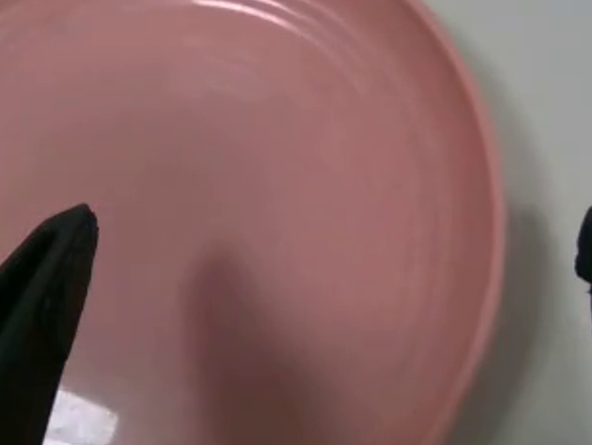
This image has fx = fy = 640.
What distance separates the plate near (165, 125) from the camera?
Estimated at 0.167 metres.
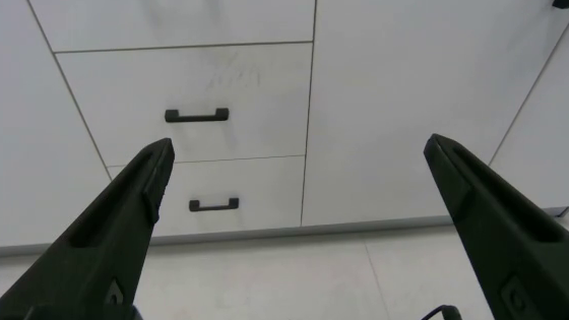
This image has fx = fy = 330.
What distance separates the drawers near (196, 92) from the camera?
Estimated at 0.527 metres.
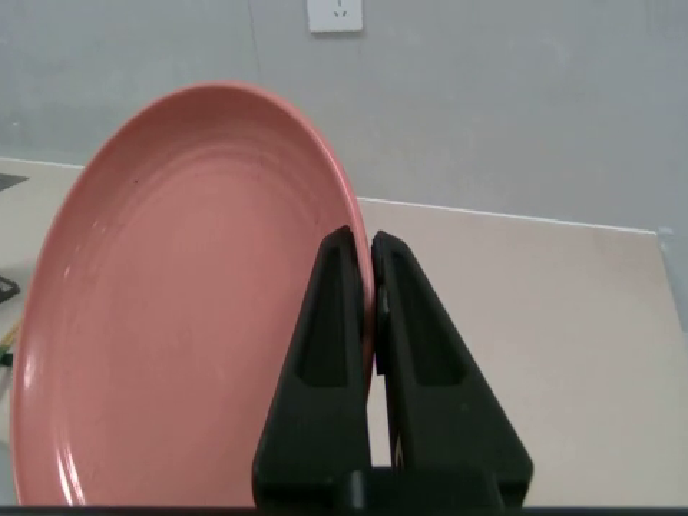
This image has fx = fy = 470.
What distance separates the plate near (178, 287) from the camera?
Estimated at 0.165 metres.
